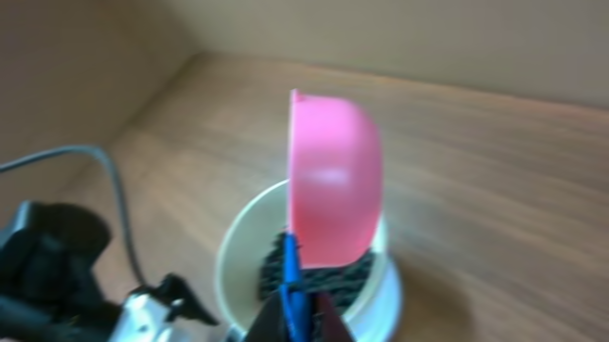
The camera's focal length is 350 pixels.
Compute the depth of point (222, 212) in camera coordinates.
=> 548 millimeters or so.
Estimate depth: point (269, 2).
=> 612 millimeters.
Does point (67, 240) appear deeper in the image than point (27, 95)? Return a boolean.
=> false
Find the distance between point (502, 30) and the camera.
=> The depth is 389 millimeters.
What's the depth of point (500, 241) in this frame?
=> 346 millimeters, roughly.
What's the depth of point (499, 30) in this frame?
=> That's 392 millimeters.
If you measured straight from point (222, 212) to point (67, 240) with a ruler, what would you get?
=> Best guess: 286 millimeters.
